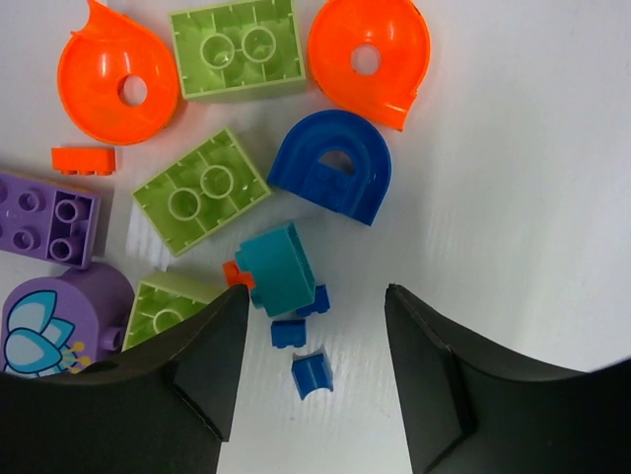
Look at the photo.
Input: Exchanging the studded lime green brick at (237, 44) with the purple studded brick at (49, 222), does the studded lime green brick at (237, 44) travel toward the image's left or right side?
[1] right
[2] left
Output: [2]
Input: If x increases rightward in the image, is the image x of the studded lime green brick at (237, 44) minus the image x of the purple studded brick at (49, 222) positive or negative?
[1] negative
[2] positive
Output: [2]
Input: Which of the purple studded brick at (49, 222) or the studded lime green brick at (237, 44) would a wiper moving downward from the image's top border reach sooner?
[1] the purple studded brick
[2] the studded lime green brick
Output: [2]
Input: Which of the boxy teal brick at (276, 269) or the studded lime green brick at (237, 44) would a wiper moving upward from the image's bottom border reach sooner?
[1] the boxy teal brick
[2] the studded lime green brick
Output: [1]
